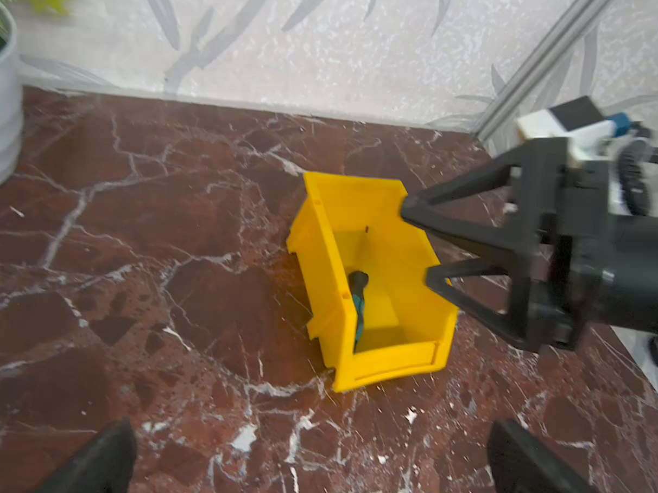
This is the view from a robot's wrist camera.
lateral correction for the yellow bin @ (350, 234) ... right
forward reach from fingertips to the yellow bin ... 32.2 cm
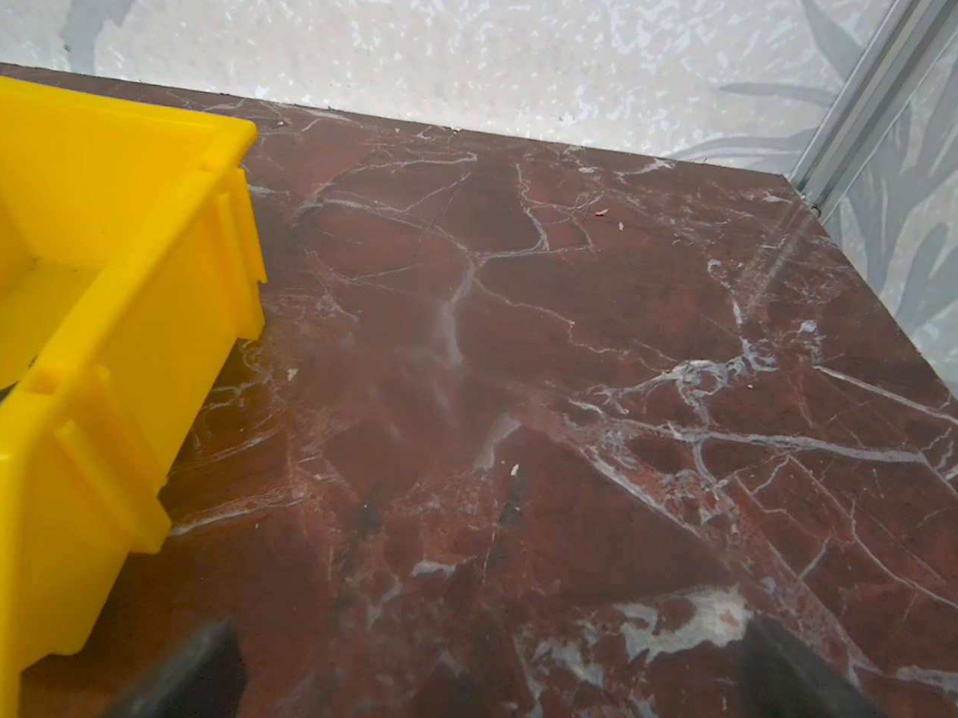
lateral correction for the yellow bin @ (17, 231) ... left
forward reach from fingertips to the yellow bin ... 15.3 cm
